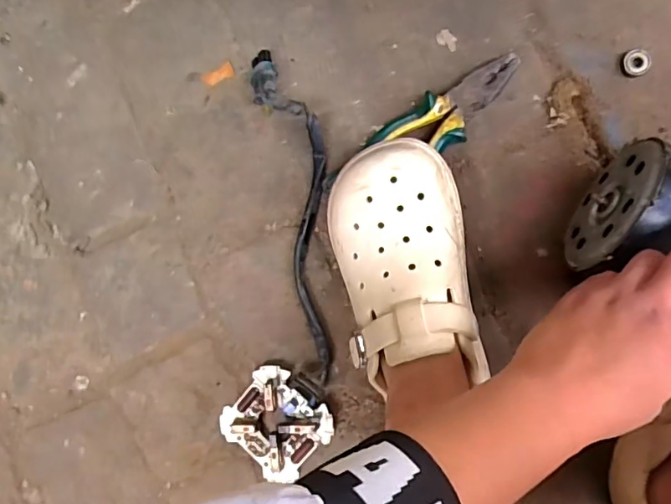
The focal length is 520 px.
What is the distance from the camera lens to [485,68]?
1.429 feet

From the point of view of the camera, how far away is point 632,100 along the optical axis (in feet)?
1.423

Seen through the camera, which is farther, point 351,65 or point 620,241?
point 351,65

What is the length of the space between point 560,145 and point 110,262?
0.421 meters

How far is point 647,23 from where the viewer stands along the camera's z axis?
0.432m

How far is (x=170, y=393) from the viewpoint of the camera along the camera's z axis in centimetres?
49.1

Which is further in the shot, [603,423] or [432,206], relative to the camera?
[432,206]

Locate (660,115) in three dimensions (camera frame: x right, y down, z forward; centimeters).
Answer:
(27.0, -11.3, 43.0)

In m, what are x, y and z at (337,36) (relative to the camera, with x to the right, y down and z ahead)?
(0.002, -0.195, 0.468)

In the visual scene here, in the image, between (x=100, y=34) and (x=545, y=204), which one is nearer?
(x=545, y=204)

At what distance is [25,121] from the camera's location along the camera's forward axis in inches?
19.58

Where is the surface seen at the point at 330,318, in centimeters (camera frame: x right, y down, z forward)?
(-0.4, 6.1, 47.2)

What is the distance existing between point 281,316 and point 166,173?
17.2 centimetres

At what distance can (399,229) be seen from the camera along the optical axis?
0.377 m

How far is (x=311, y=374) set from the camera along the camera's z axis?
0.465m

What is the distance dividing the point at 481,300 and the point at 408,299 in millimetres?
115

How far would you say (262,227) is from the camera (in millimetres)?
478

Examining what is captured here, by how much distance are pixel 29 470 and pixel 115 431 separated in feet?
0.328

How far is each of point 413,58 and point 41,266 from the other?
40.3 cm

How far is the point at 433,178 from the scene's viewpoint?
1.233ft

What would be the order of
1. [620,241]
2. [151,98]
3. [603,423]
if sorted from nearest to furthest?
[603,423], [620,241], [151,98]

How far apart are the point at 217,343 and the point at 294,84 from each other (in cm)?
25.0

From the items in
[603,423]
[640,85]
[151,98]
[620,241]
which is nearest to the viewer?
[603,423]
